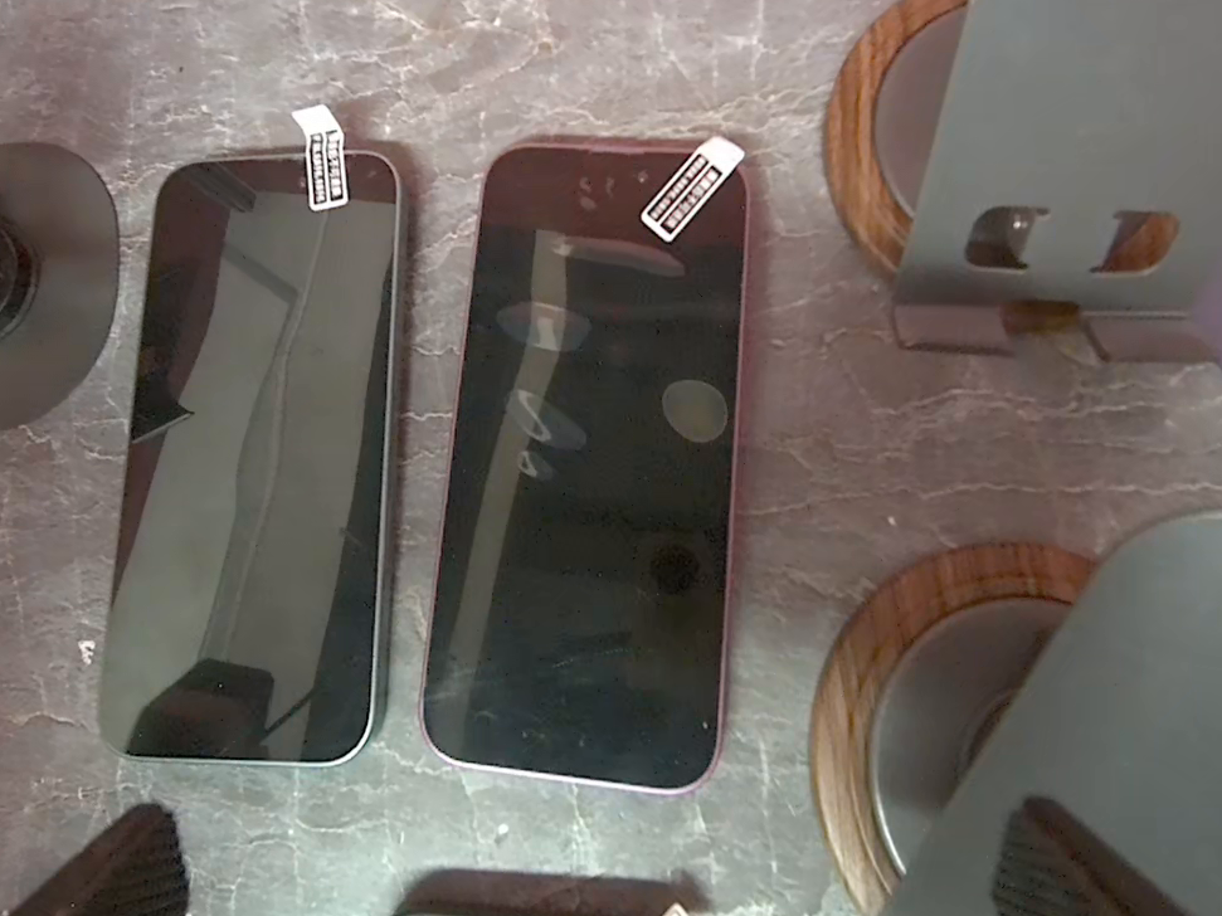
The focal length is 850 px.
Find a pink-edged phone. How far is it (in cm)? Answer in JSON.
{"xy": [589, 477], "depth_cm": 20.7}
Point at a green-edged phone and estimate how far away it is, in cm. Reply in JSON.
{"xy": [253, 463], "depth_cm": 22.0}
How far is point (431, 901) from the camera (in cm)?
19.7
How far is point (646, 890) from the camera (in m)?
0.194
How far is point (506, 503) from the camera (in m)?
0.208
